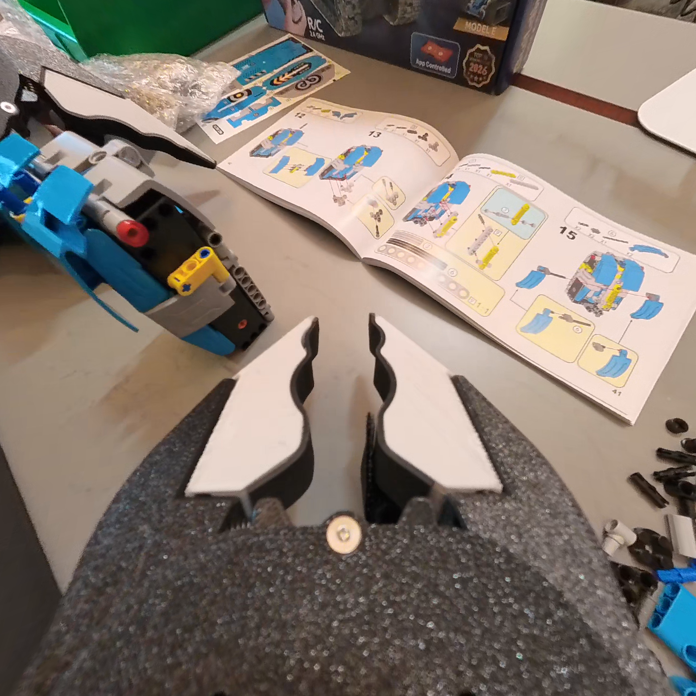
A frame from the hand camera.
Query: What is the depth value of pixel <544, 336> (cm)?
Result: From the viewpoint of this photo, pixel <544, 336> is 17.7 cm away.
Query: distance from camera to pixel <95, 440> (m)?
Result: Measured from the camera, pixel <95, 440> is 0.182 m away.
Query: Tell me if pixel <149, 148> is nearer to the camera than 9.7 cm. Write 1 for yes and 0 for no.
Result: 0
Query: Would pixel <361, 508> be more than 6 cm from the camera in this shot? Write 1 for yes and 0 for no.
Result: 1
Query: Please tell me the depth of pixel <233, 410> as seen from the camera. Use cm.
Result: The z-distance from the camera to pixel <233, 410> is 8.2 cm.
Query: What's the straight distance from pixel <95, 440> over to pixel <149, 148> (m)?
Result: Between pixel <95, 440> and pixel <149, 148>, the distance is 0.217 m.
